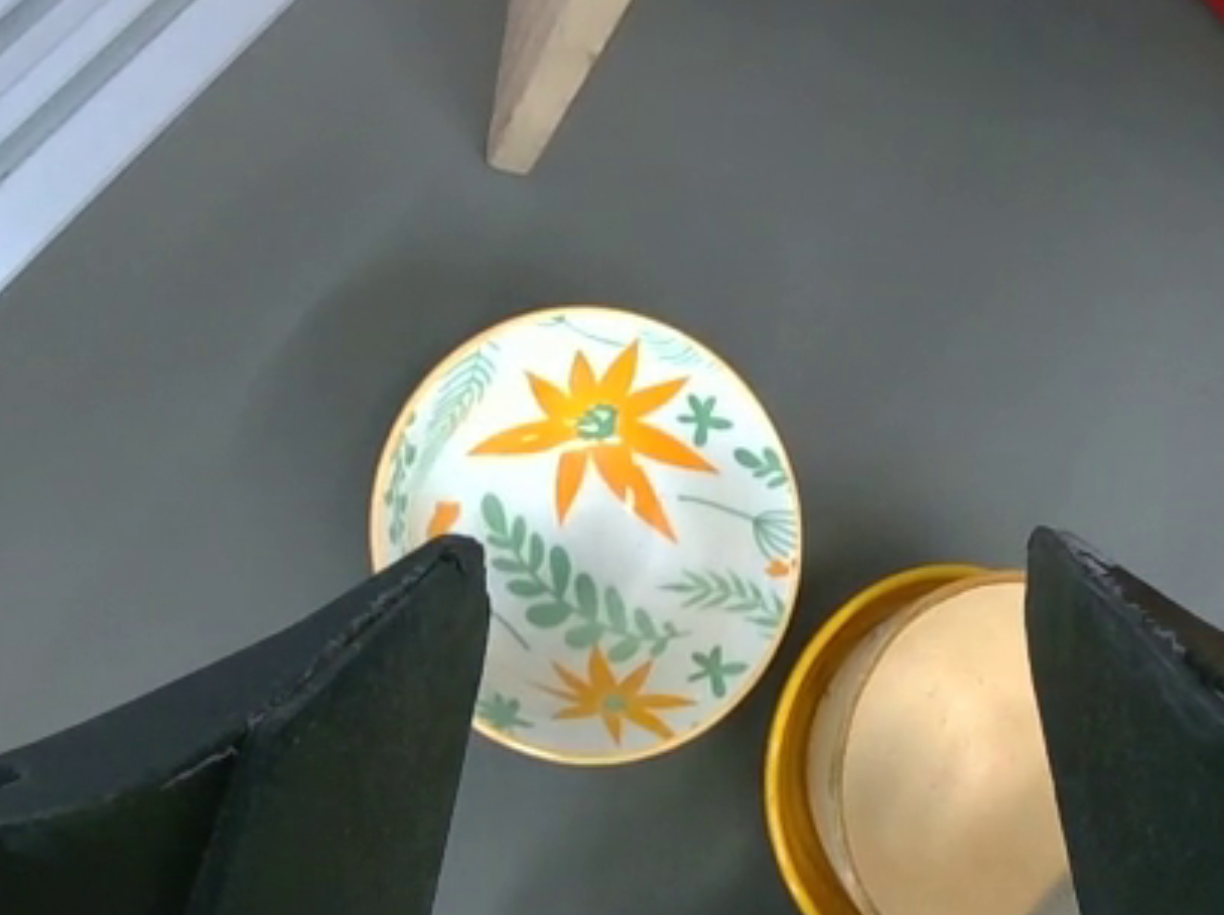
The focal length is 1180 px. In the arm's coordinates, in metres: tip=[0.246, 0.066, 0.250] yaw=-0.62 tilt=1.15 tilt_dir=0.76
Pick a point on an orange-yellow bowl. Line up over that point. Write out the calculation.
Orange-yellow bowl: pixel (811, 880)
Where the gripper would land: (458, 638)
Offset right in the image ≈ 0.093 m
Offset up in the image ≈ -0.067 m
Image right, in the arm's axes = (cos(yaw), sin(yaw)) = (cos(-0.62), sin(-0.62)) = (0.814, -0.581)
Image up, in the arm's axes = (-sin(yaw), cos(yaw)) = (0.581, 0.814)
Move = offset right × image right + offset up × image up = 0.093 × (0.814, -0.581) + (-0.067) × (0.581, 0.814) = (0.037, -0.109) m
Target = tip + move = (0.246, 0.066) + (0.037, -0.109) = (0.283, -0.043) m
Length of the move = √(0.037² + (-0.109)²) = 0.115 m
Lined up before the move (within 0.02 m)? 0.115 ≥ 0.02, so no
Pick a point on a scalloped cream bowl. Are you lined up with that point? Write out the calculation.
Scalloped cream bowl: pixel (618, 472)
Where the gripper would land: (458, 638)
Offset right in the image ≈ 0.042 m
Offset up in the image ≈ 0.050 m
Image right, in the arm's axes = (cos(yaw), sin(yaw)) = (cos(-0.62), sin(-0.62)) = (0.814, -0.581)
Image up, in the arm's axes = (-sin(yaw), cos(yaw)) = (0.581, 0.814)
Move = offset right × image right + offset up × image up = 0.042 × (0.814, -0.581) + 0.050 × (0.581, 0.814) = (0.063, 0.016) m
Target = tip + move = (0.246, 0.066) + (0.063, 0.016) = (0.309, 0.082) m
Length of the move = √(0.063² + 0.016²) = 0.065 m
Lined up (within 0.02 m)? 0.065 ≥ 0.02, so no
